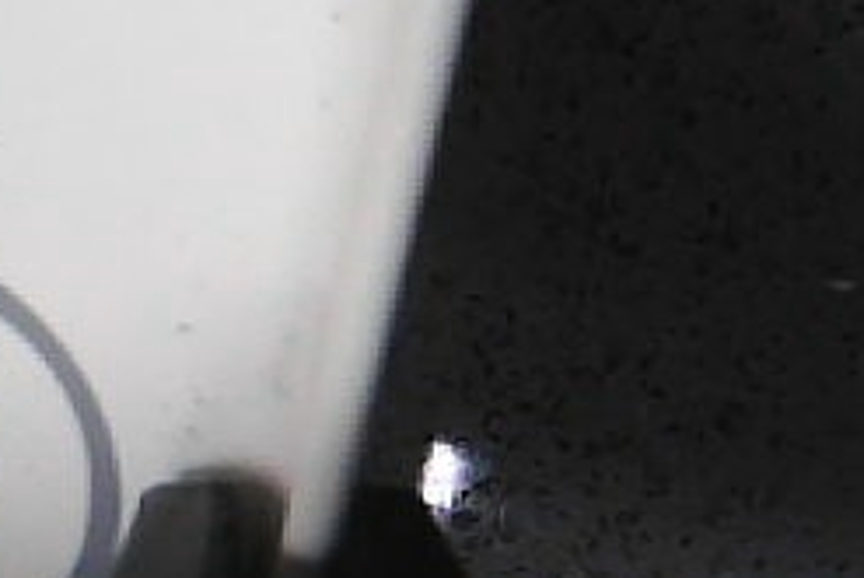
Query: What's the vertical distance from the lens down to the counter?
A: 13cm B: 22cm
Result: B
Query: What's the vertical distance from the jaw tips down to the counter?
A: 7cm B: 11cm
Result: B
